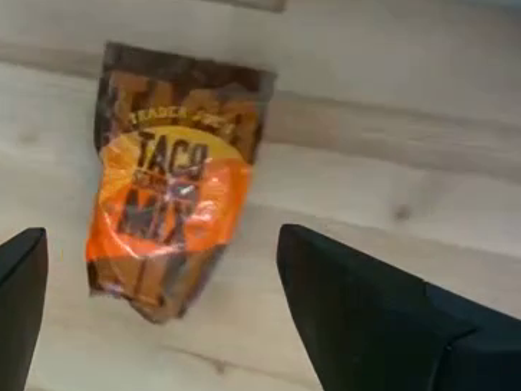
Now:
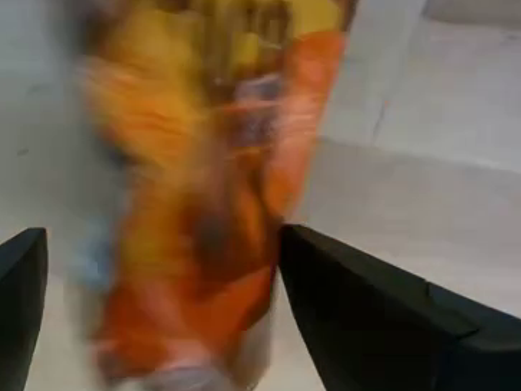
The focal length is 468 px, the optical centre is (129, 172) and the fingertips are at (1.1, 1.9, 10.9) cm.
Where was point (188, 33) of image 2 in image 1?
[152, 148]
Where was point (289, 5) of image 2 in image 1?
[207, 146]
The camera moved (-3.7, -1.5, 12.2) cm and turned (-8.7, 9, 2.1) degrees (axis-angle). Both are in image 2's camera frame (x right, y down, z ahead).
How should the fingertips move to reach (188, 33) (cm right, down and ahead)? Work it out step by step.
In image 1: (152, 148)
Lens distortion: small
Without the rotation = (152, 148) rotated by (8.7, -9, -2.1) degrees = (76, 76)
Shift in x = 76 - 188 = -112 px
Pixels from centre = 76 - 129 = -53 px
Depth = (focal length · move right - pixels from centre · move ahead) / shift = (468 · (-3.7) - (-53) · 12.2) / (-112) = (-1731.6 - (-646.6)) / (-112) = -1085 / (-112) = 9.7 cm
Right of the camera = (x - centre x) · depth / focal length = (188 - 129) · 9.7 / 468 = 1.2 cm
Down from the camera = (y - centre y) · depth / focal length = (33 - 172) · 9.7 / 468 = -2.9 cm
Offset = (right, down, depth) - fingertips = (1.2, -2.9, 9.7) - (1.1, 1.9, 10.9) = (0.1, -4.8, -1.2) cm
Would the fingertips close on that exact spot? no
